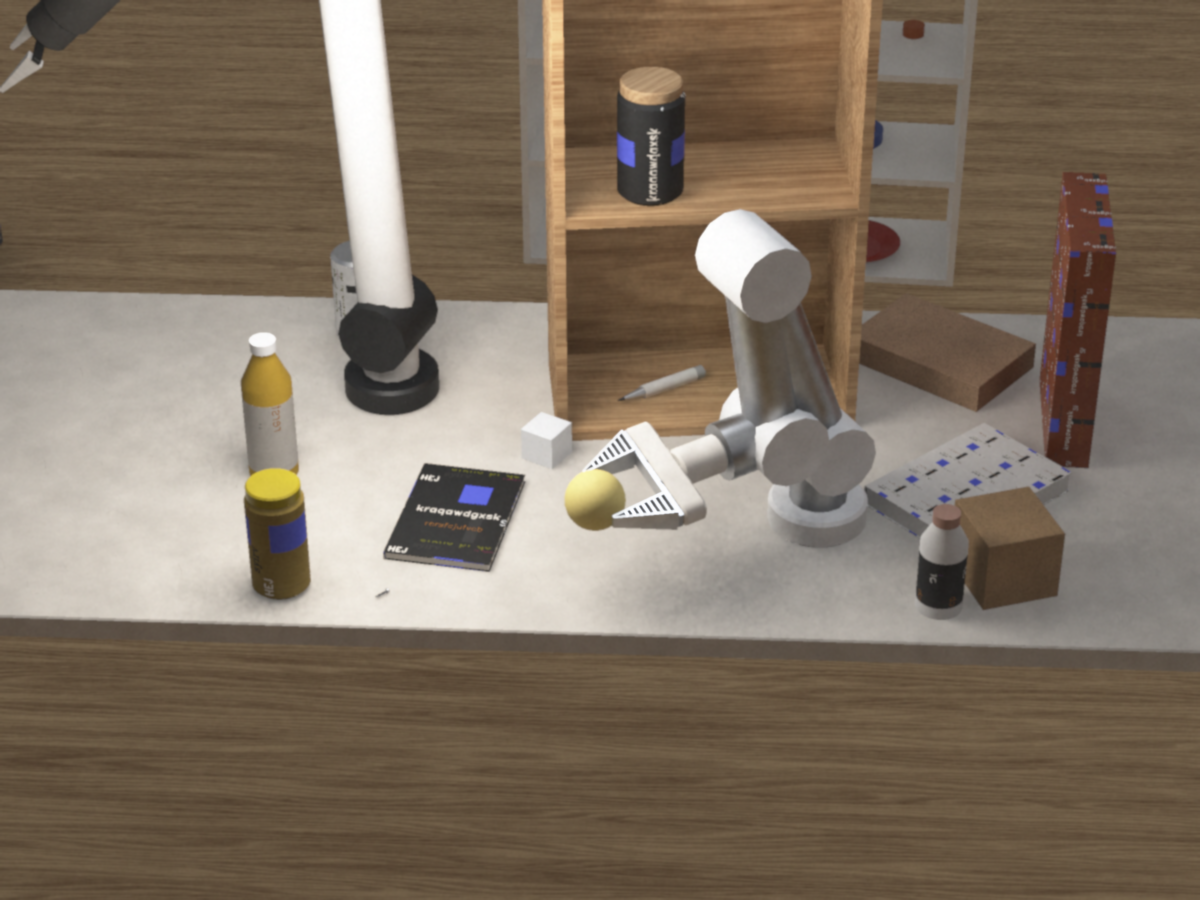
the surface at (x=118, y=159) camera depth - 5.38 m
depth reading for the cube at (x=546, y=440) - 3.00 m
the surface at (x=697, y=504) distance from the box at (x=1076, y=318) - 0.51 m
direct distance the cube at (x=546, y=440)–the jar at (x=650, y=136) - 0.39 m
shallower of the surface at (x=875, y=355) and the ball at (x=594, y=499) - the ball at (x=594, y=499)
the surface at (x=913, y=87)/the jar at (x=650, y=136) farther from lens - the surface at (x=913, y=87)
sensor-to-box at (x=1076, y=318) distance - 2.91 m
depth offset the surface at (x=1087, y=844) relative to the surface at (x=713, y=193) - 0.69 m
